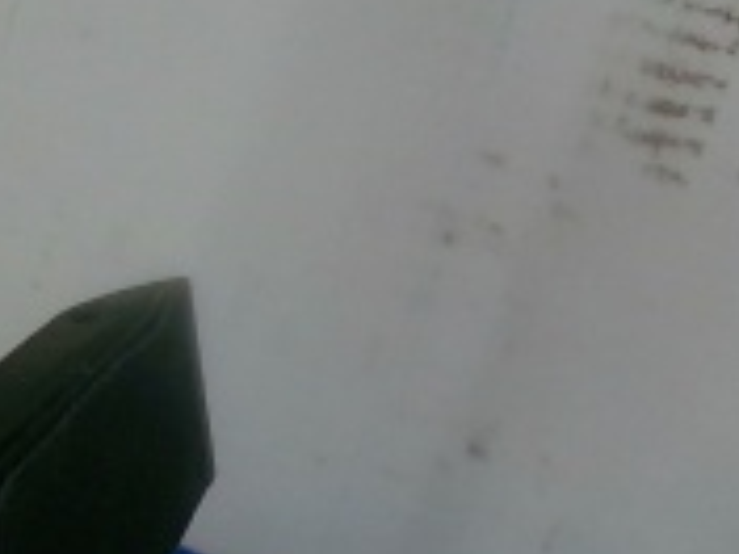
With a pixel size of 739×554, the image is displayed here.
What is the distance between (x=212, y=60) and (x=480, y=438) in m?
0.167

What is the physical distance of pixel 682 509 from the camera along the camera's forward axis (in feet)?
0.988

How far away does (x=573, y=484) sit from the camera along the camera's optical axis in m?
0.312

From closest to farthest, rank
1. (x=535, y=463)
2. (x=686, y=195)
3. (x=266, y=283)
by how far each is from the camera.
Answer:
(x=686, y=195) → (x=535, y=463) → (x=266, y=283)

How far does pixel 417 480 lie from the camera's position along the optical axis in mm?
329

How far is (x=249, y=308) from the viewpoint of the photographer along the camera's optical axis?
0.344m

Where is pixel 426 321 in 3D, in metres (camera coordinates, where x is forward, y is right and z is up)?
(0.324, 0.021, -0.016)

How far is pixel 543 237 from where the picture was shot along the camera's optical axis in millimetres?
310

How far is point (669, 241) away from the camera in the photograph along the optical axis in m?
0.297

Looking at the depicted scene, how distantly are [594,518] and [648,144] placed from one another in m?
0.131

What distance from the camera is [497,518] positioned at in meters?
0.321

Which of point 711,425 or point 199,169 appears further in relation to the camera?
point 199,169

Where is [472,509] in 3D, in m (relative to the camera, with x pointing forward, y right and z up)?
(0.324, 0.037, -0.084)

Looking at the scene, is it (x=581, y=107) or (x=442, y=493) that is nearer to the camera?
(x=581, y=107)

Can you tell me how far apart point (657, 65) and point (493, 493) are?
0.159m

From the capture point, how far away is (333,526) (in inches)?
13.36

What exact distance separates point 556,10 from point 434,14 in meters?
0.042

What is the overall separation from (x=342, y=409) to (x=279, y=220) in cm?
7.2

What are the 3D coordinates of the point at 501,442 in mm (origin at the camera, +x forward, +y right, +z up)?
(319, 47, -59)

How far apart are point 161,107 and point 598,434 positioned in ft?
0.650

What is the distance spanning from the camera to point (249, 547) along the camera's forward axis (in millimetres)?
350

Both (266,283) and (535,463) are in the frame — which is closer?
(535,463)

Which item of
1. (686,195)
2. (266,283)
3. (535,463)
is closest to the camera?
(686,195)
